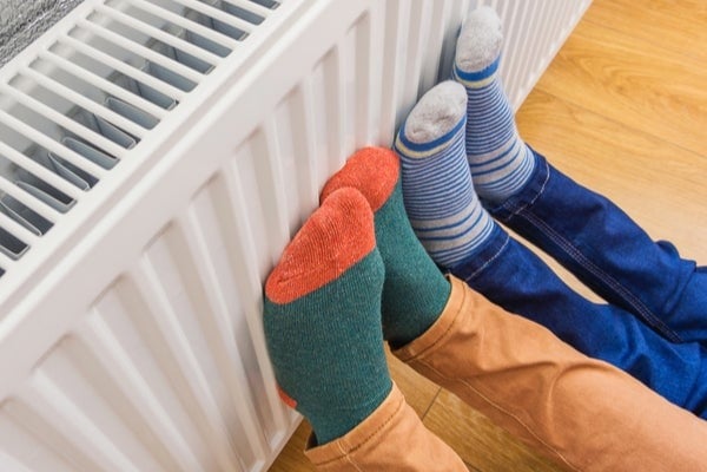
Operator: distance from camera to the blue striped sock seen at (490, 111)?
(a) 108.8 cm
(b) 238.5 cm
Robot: (a)
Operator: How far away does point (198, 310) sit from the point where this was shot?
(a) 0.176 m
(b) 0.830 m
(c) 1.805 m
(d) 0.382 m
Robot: (b)
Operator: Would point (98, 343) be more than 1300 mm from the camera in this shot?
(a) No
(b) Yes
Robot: (a)
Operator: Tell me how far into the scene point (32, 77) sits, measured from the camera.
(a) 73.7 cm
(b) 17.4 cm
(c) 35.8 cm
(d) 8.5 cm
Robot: (a)
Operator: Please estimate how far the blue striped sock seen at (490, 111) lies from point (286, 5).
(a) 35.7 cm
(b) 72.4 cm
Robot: (a)
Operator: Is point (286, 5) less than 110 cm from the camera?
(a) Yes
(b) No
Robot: (a)
